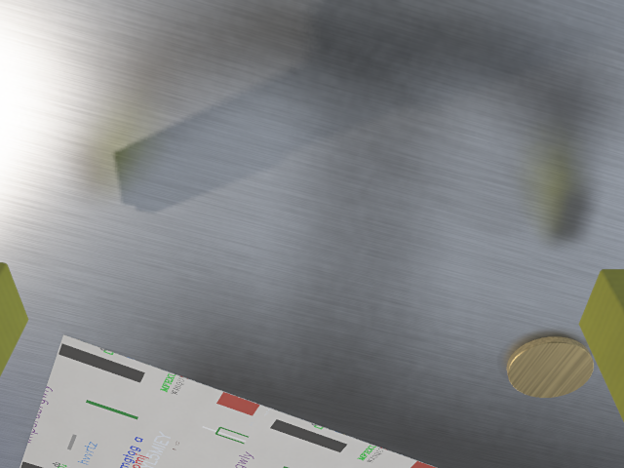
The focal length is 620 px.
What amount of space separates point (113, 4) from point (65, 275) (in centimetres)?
6.6

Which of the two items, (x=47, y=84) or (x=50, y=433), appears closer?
(x=47, y=84)

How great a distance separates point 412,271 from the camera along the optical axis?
0.134 metres

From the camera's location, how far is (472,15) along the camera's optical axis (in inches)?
3.98

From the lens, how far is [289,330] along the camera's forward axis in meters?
0.148

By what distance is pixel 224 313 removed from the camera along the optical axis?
146mm

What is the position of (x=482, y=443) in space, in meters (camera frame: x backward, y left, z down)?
(-0.168, -0.047, 0.057)

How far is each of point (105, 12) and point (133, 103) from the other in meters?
0.017

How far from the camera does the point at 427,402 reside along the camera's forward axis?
0.160 m

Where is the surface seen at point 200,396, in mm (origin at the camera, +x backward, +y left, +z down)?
(-165, 30, 43)

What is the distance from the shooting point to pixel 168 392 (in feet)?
0.541

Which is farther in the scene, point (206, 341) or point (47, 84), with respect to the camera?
point (206, 341)

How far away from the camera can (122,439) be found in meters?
0.179

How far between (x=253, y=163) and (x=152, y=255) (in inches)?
1.36

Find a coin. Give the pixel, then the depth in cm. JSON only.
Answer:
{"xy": [550, 367], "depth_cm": 14.6}

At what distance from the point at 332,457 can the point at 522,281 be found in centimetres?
8.0

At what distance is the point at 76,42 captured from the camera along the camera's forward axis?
0.110 meters
